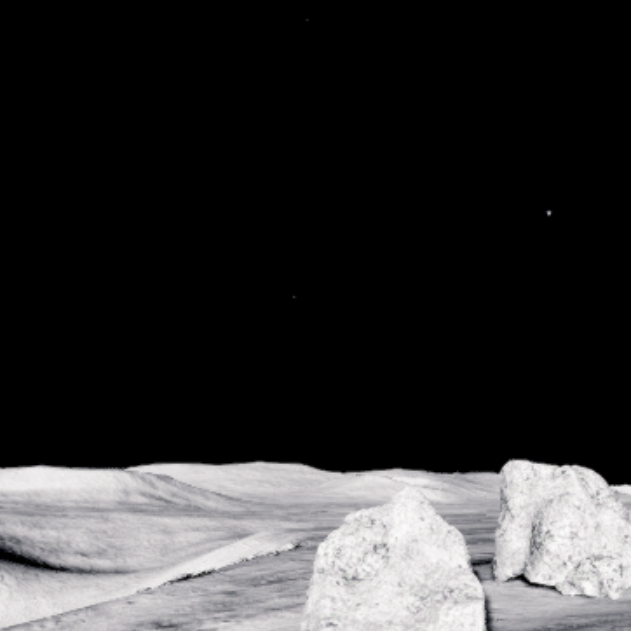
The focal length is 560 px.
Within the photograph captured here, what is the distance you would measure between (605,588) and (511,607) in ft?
12.8

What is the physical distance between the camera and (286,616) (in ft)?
94.4

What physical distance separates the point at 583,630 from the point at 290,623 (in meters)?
15.5

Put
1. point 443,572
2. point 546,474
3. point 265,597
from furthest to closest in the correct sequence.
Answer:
point 265,597
point 546,474
point 443,572

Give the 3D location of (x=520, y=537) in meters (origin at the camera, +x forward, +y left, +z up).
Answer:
(25.48, -10.09, -11.28)

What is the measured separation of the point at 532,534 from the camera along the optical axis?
24.7 m

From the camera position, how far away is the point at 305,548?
6435cm

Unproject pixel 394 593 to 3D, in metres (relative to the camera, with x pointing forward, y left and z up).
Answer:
(16.54, -2.58, -9.19)

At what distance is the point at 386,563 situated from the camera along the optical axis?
59.0 feet

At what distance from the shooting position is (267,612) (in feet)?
99.9

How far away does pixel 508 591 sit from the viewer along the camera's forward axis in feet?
81.0

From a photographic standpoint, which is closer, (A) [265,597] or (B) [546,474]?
(B) [546,474]

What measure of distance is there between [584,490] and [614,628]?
27.7 ft

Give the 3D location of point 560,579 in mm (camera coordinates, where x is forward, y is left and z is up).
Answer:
(22680, -10909, -12033)

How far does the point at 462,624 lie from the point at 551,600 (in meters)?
10.2

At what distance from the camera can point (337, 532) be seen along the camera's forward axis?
64.5 ft

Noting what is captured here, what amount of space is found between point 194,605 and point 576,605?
2567 centimetres

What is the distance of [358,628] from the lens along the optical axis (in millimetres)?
14882

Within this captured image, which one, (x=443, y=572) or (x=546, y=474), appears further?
(x=546, y=474)

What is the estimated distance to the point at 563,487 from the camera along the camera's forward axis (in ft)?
81.7

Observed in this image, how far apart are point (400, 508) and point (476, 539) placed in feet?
168

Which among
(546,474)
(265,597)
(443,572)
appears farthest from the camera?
(265,597)
